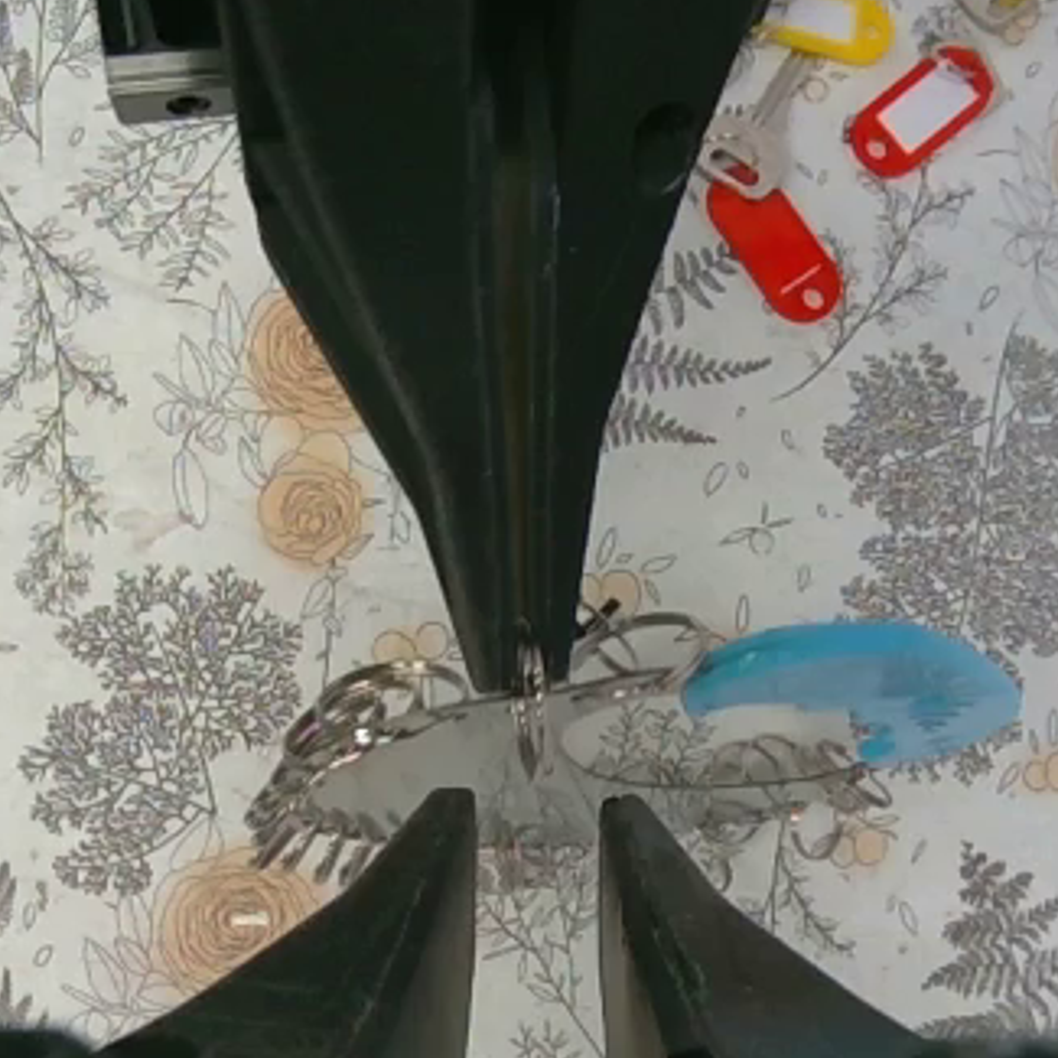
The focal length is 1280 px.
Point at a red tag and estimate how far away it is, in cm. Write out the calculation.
Pixel: (916, 115)
Endpoints: (864, 161), (980, 61)
Size in pixels = sqrt((980 - 864)^2 + (161 - 61)^2) = 153 px
Real size: about 4.5 cm
Depth = focal length * real size / size in pixels = 1280 * 4.5 / 153 = 37.6 cm
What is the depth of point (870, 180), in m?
0.357
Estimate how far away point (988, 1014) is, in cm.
34.0
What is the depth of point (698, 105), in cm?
12.6
